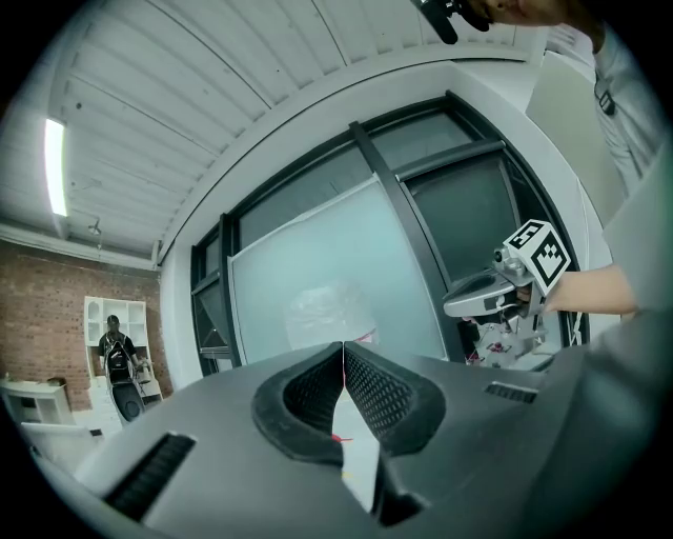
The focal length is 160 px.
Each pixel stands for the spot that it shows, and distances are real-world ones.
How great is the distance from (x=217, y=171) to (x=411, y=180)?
5.661 feet

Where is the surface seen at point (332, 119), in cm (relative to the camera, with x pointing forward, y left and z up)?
(100.6, 3.5, 119.9)

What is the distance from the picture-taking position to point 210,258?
1858mm

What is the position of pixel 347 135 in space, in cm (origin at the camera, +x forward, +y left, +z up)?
(111.1, -8.7, 111.8)

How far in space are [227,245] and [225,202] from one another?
48.6 centimetres

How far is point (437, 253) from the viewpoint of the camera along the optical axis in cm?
68.1

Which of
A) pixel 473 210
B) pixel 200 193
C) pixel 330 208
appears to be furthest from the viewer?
pixel 200 193

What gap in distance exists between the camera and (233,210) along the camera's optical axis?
1.569 metres

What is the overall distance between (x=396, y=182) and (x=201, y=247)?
2.648 m

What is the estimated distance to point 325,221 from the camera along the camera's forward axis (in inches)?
44.09

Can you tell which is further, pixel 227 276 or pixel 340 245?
pixel 227 276

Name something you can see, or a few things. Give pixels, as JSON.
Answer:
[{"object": "person", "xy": [114, 346]}]

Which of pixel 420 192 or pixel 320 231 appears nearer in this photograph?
pixel 420 192

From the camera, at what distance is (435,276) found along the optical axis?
68.4 cm

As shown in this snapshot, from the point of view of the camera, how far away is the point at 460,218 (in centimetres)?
76.7

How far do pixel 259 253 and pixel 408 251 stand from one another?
1.227 metres

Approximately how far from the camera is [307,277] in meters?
1.115

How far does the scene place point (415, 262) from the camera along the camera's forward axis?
85.3cm
